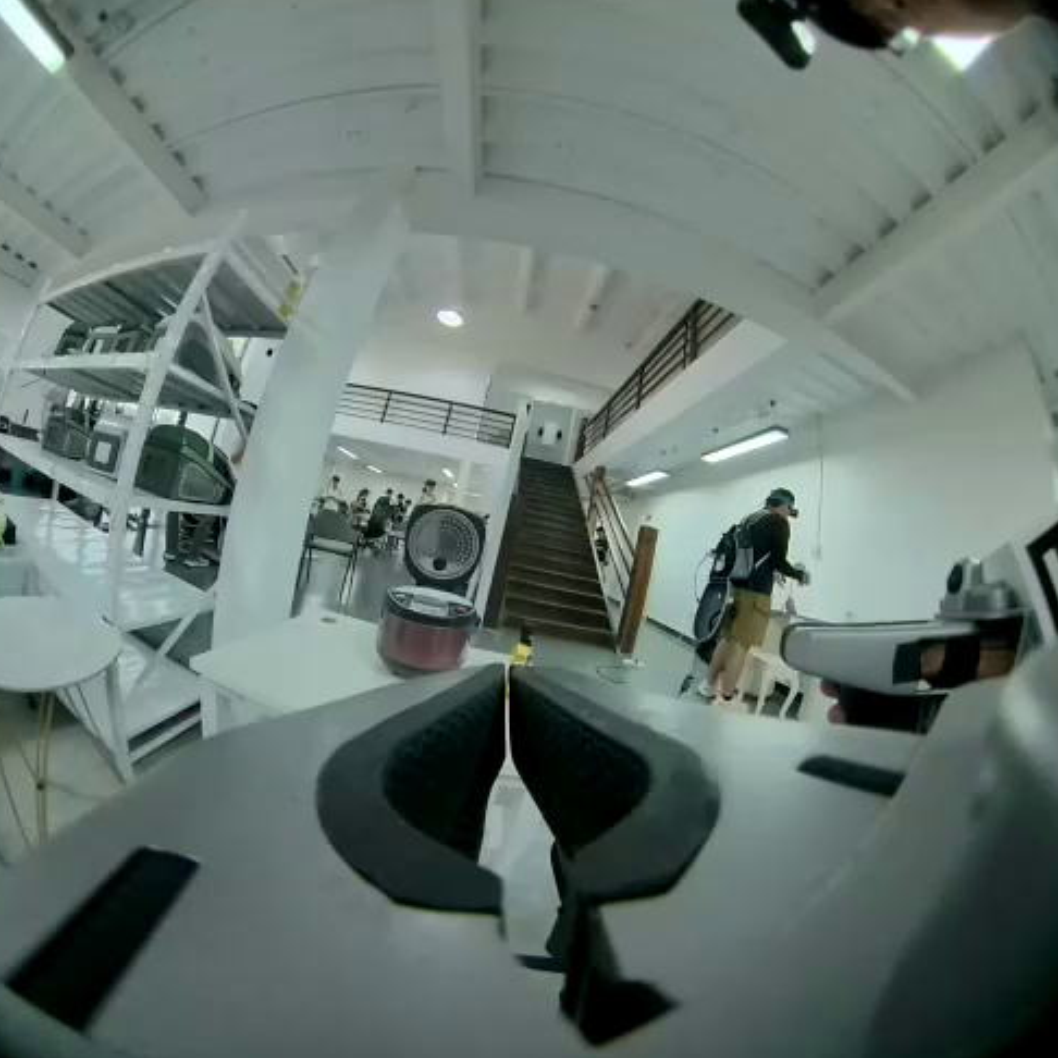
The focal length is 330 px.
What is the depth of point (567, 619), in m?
3.28
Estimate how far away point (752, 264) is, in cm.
123.0
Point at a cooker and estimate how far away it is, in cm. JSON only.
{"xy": [429, 632], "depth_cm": 71.9}
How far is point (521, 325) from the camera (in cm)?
610.6
